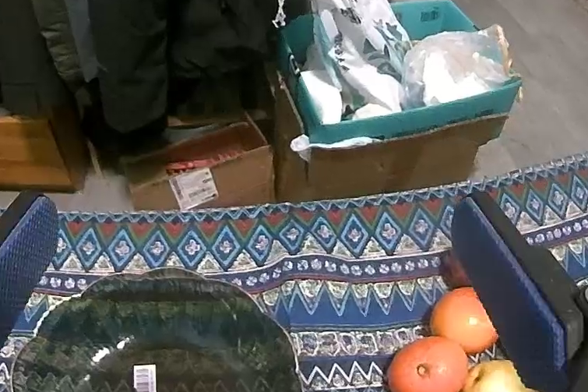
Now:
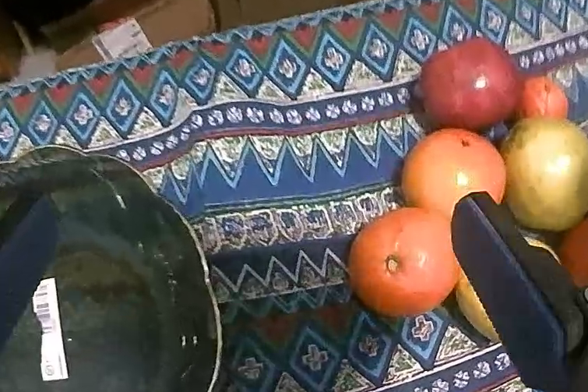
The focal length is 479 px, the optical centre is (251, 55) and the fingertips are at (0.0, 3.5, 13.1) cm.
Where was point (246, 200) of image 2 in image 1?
[319, 324]
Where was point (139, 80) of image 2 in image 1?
[241, 229]
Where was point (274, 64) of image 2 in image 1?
[345, 231]
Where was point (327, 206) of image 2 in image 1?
[375, 334]
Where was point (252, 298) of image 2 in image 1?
[318, 389]
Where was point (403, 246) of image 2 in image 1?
[429, 359]
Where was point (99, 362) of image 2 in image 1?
out of view
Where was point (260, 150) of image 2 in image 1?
[332, 291]
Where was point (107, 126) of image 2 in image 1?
[211, 259]
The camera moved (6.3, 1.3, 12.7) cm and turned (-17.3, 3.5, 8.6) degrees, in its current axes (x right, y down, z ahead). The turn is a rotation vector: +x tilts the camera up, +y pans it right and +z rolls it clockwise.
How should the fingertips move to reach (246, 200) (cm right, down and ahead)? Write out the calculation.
Match in image 1: (319, 324)
Lens distortion: too large to triangulate
Depth ≈ 28.8 cm
Right of the camera ≈ -0.3 cm
Down from the camera ≈ 9.0 cm
From the fingertips = (right, down, depth) - fingertips = (-0.3, 9.0, 28.8) - (0.0, 3.5, 13.1) = (-0.3, 5.5, 15.7) cm
Between the fingers? no
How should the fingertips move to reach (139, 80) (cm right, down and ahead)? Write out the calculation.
Match in image 1: (241, 229)
Lens distortion: small
With the camera's turn undone = (241, 229) rotated by (17.3, -3.5, -8.6) degrees = (227, 80)
Parallax in x = 227 - 139 = 88 px
Pixels from centre = 227 - 251 = -24 px
Depth = (focal length · move right - pixels from centre · move ahead) / parallax = (479 · 6.3 - (-24) · 12.7) / 88 = (3017.7 - (-304.8)) / 88 = 3322.5 / 88 = 37.8 cm
Right of the camera ≈ -9.0 cm
Down from the camera ≈ 2.0 cm
From the fingertips = (right, down, depth) - fingertips = (-9.0, 2.0, 37.8) - (0.0, 3.5, 13.1) = (-9.0, -1.5, 24.7) cm
Between the fingers? no
